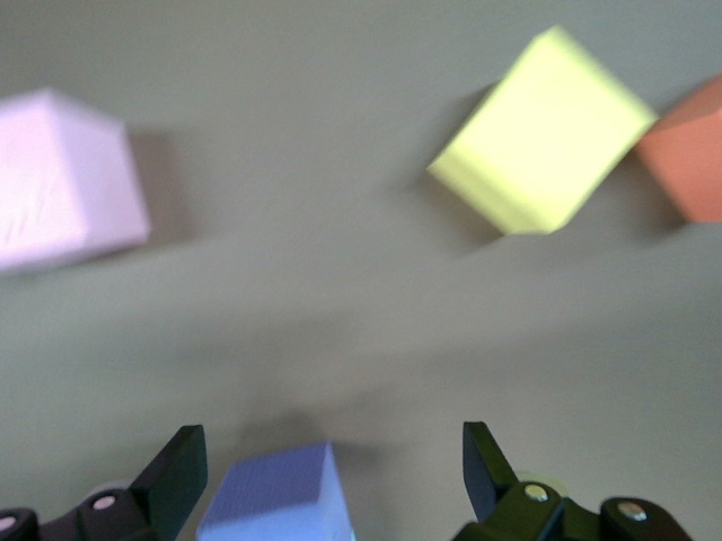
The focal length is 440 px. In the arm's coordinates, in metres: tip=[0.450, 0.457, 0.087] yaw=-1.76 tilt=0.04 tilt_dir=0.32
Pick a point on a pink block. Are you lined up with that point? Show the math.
Pink block: pixel (71, 197)
Going straight down, the gripper lands at: (347, 362)
Offset right in the image ~ -0.114 m
Offset up in the image ~ 0.091 m
Image right, in the arm's axes = (cos(yaw), sin(yaw)) = (cos(-1.76), sin(-1.76)) = (-0.188, -0.982)
Image up, in the arm's axes = (-sin(yaw), cos(yaw)) = (0.982, -0.188)
Move = offset right * image right + offset up * image up = -0.114 * (-0.188, -0.982) + 0.091 * (0.982, -0.188) = (0.111, 0.095) m
Target = tip + move = (0.450, 0.457) + (0.111, 0.095) = (0.561, 0.552) m
Length of the move = sqrt(0.111**2 + 0.095**2) = 0.146 m
Lined up (within 0.02 m)? 0.146 >= 0.02, so no
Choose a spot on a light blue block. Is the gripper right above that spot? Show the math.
Light blue block: pixel (282, 496)
Going straight down, the gripper lands at: (347, 362)
Offset right in the image ~ -0.028 m
Offset up in the image ~ -0.049 m
Image right, in the arm's axes = (cos(yaw), sin(yaw)) = (cos(-1.76), sin(-1.76)) = (-0.188, -0.982)
Image up, in the arm's axes = (-sin(yaw), cos(yaw)) = (0.982, -0.188)
Move = offset right * image right + offset up * image up = -0.028 * (-0.188, -0.982) + (-0.049) * (0.982, -0.188) = (-0.043, 0.037) m
Target = tip + move = (0.450, 0.457) + (-0.043, 0.037) = (0.407, 0.494) m
Length of the move = sqrt((-0.043)**2 + 0.037**2) = 0.057 m
Lined up (within 0.02 m)? 0.057 >= 0.02, so no
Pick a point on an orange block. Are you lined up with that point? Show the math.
Orange block: pixel (680, 149)
Going straight down, the gripper lands at: (347, 362)
Offset right in the image ~ 0.171 m
Offset up in the image ~ 0.114 m
Image right, in the arm's axes = (cos(yaw), sin(yaw)) = (cos(-1.76), sin(-1.76)) = (-0.188, -0.982)
Image up, in the arm's axes = (-sin(yaw), cos(yaw)) = (0.982, -0.188)
Move = offset right * image right + offset up * image up = 0.171 * (-0.188, -0.982) + 0.114 * (0.982, -0.188) = (0.080, -0.189) m
Target = tip + move = (0.450, 0.457) + (0.080, -0.189) = (0.530, 0.268) m
Length of the move = sqrt(0.080**2 + (-0.189)**2) = 0.205 m
Lined up (within 0.02 m)? 0.205 >= 0.02, so no
